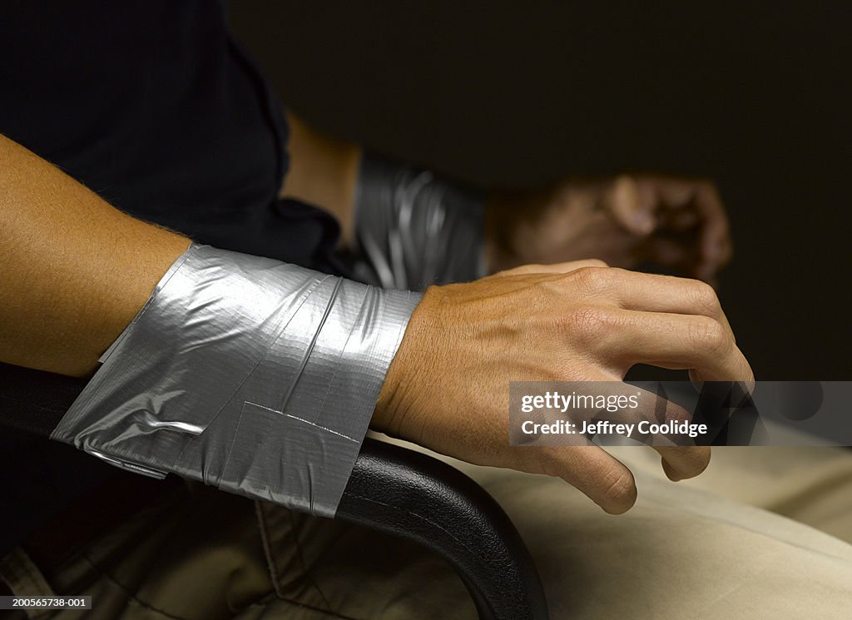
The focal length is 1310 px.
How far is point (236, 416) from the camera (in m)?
0.535
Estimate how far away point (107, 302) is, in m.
0.527
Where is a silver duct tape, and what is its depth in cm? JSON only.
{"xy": [245, 379], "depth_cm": 53.3}
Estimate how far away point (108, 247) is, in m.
0.531
